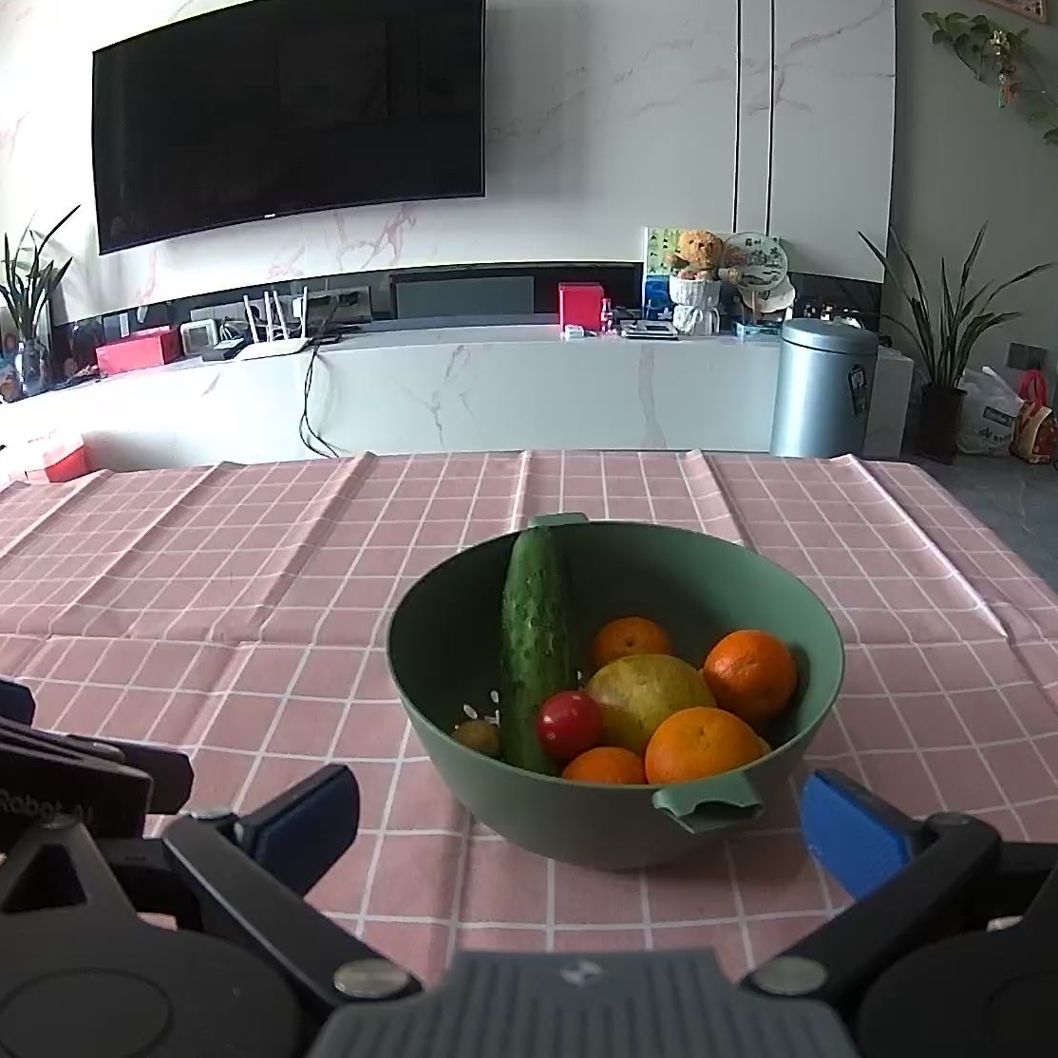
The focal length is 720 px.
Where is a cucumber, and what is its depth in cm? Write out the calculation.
Location: (538, 630)
Edges: (501, 646), (573, 649)
Size in the image = √((573 − 501)² + (649 − 646)²) = 72 px
Physical size ≈ 3.3 cm
Distance from the camera = focal length × physical size / size in the image = 720 × 3.3 / 72 = 33.0 cm
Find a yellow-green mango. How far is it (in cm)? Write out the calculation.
Location: (651, 696)
Edges: (603, 722), (689, 665)
Size in the image = √((689 − 603)² + (722 − 665)²) = 103 px
Physical size ≈ 4.5 cm
Distance from the camera = focal length × physical size / size in the image = 720 × 4.5 / 103 = 31.5 cm
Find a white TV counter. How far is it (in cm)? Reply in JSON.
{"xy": [500, 383], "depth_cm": 177.0}
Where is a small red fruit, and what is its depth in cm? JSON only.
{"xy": [568, 722], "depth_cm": 28.0}
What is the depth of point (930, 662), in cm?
40.7
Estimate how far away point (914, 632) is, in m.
0.435
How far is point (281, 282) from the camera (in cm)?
180.9
